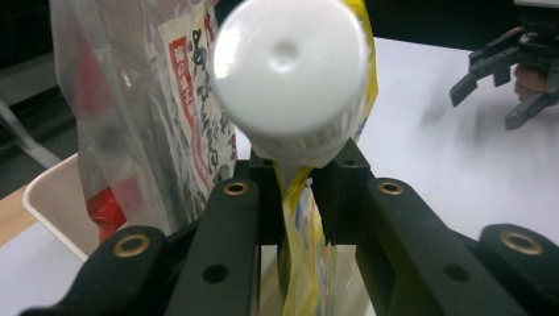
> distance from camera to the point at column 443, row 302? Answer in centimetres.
Looking through the camera, the point at column 443, row 302 is about 4.5cm away.
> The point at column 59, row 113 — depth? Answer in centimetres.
The estimated depth of the point at column 59, row 113 from the camera is 163.8cm.
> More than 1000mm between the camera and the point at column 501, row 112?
no
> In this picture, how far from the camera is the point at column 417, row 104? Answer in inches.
The point at column 417, row 104 lies at roughly 17.0in from the camera.
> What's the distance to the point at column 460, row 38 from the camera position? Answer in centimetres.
The camera sees the point at column 460, row 38 at a depth of 60.3cm.
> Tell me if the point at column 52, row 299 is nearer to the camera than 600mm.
yes
